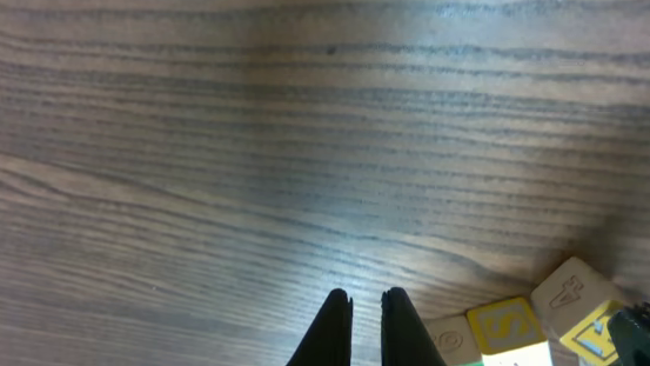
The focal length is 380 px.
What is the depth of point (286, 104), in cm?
15.4
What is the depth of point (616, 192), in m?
0.170
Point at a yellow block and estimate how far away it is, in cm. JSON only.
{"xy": [504, 324], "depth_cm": 18.0}
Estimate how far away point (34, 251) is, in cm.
17.9
